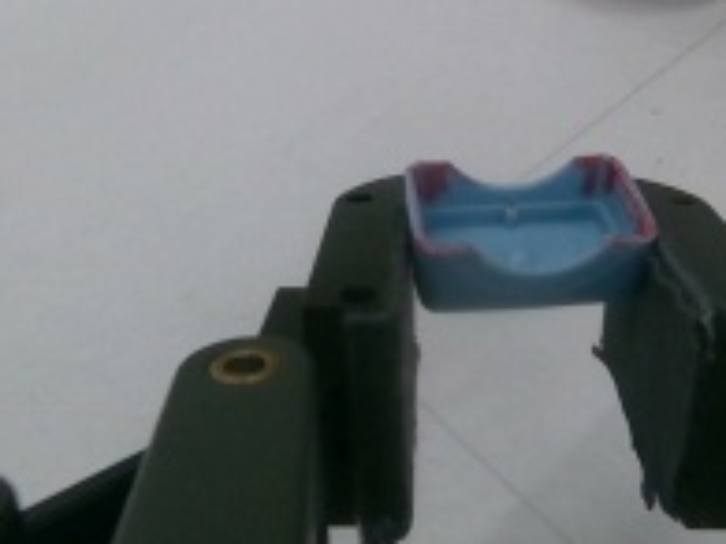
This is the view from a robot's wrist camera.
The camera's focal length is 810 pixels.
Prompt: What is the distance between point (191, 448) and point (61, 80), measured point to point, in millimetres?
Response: About 200 mm apart.

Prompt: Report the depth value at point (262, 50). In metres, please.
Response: 0.235 m from the camera.

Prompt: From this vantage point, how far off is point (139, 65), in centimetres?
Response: Roughly 24.1 cm from the viewpoint.

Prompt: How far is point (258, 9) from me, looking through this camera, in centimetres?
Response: Looks like 24.7 cm.

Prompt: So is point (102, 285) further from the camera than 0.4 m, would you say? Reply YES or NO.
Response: NO.

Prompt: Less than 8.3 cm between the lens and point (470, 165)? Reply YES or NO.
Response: NO.

